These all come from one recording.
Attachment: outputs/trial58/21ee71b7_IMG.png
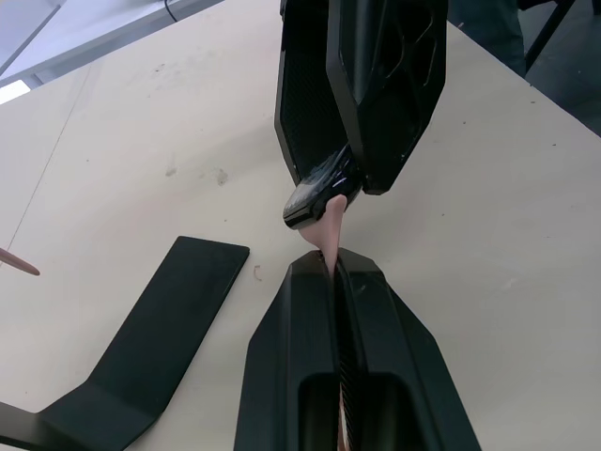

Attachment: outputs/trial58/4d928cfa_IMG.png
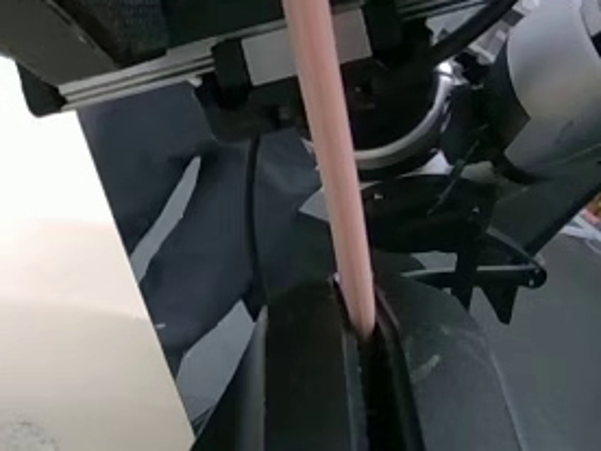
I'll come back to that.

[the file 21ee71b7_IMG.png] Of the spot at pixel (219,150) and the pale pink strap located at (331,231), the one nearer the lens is the pale pink strap located at (331,231).
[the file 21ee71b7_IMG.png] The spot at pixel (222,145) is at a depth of 11.7 inches.
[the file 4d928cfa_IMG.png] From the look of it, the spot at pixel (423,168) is 13.7 inches from the camera.
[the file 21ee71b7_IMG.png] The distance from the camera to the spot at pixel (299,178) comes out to 4.7 inches.
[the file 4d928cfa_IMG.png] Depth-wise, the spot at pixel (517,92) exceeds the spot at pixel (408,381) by 9.9 inches.
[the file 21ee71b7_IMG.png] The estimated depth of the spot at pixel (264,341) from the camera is 2.6 inches.
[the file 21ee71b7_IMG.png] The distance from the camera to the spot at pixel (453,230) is 6.9 inches.
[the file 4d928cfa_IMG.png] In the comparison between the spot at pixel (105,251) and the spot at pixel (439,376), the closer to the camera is the spot at pixel (439,376).
